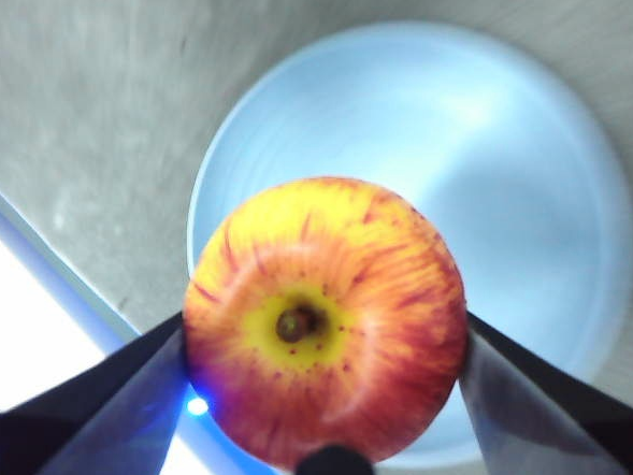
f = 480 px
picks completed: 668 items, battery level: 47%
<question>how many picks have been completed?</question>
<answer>668 items</answer>
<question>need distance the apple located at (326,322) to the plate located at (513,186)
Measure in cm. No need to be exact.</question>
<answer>Approximately 15 centimeters.</answer>
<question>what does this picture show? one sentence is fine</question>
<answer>a red and yellow apple is held close to the camera between dark gripper fingers, above a light blue plate on a grey surface.</answer>
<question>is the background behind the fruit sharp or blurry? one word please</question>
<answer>blurry</answer>
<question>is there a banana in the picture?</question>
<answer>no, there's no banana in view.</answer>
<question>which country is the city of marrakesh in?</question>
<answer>morocco</answer>
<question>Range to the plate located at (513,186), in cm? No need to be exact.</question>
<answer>Estimated at 22 centimeters.</answer>
